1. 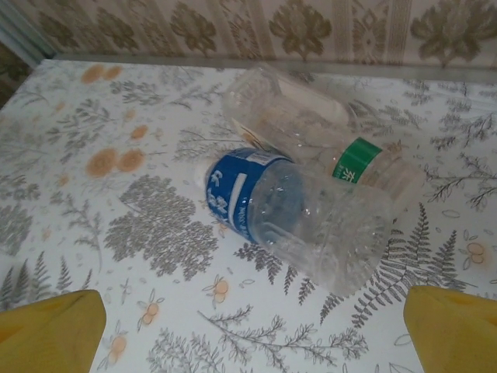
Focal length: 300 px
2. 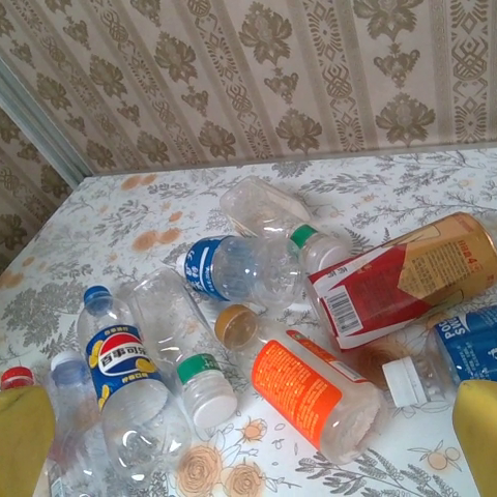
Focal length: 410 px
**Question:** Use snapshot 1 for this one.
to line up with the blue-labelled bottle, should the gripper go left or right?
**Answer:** Right

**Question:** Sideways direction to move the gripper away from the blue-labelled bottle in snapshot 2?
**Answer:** Right

